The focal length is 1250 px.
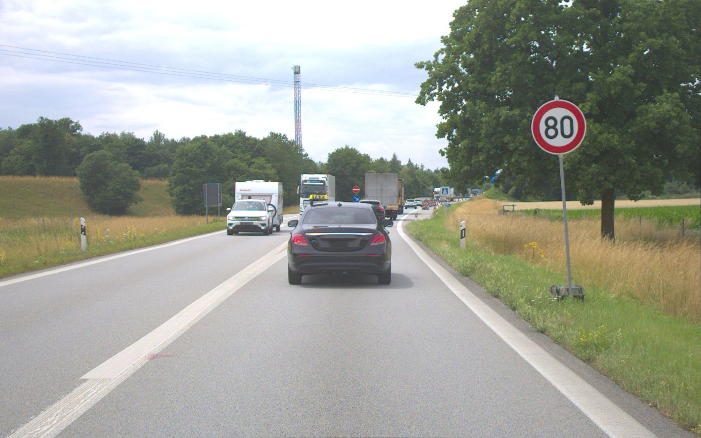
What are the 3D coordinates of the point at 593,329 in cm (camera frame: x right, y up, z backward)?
(260, -121, -1324)

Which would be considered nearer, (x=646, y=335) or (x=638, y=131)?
(x=646, y=335)

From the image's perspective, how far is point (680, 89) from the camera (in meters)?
37.8

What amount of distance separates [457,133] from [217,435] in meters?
37.2

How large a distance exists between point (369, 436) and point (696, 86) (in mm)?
36388

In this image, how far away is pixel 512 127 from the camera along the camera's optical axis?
126ft

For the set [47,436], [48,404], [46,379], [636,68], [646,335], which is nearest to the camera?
[47,436]

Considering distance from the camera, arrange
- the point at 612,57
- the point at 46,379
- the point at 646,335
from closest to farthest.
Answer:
the point at 46,379 → the point at 646,335 → the point at 612,57

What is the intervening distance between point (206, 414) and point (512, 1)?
101 ft

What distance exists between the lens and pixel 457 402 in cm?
945

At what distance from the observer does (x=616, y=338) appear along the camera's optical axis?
41.0ft

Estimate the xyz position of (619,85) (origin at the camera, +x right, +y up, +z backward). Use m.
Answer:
(7.91, 3.73, -36.45)

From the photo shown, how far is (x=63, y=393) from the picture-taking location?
9.73 m

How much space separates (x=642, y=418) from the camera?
8773 mm

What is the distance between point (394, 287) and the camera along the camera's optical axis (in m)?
21.5

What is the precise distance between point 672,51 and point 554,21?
3705 mm

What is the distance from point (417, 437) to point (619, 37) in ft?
114

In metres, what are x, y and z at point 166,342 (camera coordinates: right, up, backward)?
(-1.93, -1.34, -13.27)

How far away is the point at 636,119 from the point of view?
4185 cm

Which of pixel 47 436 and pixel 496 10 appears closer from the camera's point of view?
pixel 47 436

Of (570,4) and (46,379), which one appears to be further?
(570,4)

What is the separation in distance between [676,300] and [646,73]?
17.7 meters

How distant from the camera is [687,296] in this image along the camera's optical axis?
2025cm
